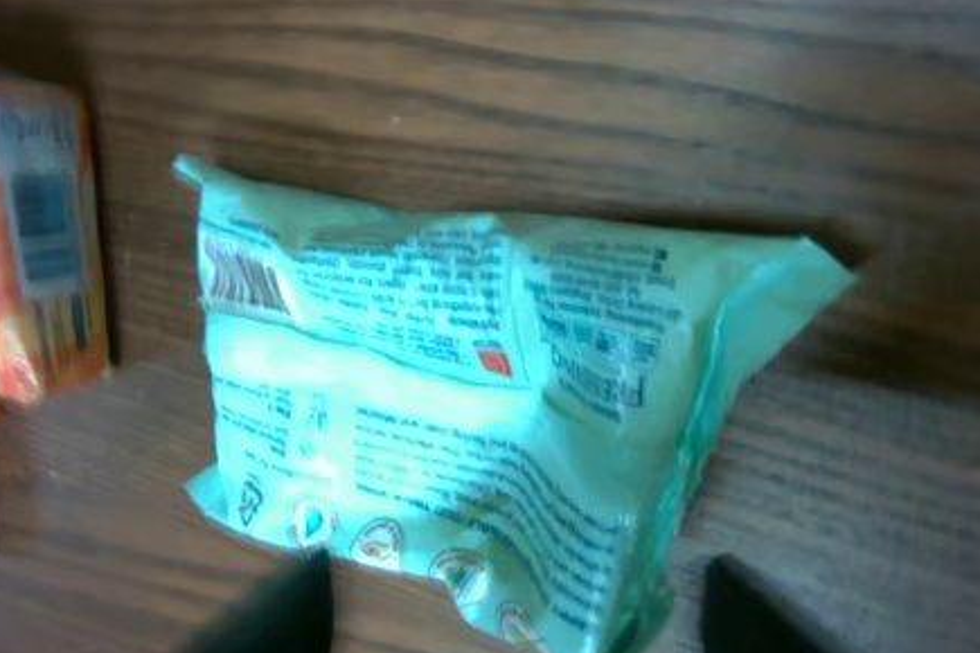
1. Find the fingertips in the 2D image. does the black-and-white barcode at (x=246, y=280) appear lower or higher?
higher
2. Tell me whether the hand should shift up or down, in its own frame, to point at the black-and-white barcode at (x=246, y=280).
up
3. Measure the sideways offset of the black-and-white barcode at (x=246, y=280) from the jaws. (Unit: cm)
left by 5.3 centimeters
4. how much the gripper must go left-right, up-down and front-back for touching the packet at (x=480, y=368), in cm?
left by 0.7 centimeters, up by 1.6 centimeters and forward by 3.0 centimeters
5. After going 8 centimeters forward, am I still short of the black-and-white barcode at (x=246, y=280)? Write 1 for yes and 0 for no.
0
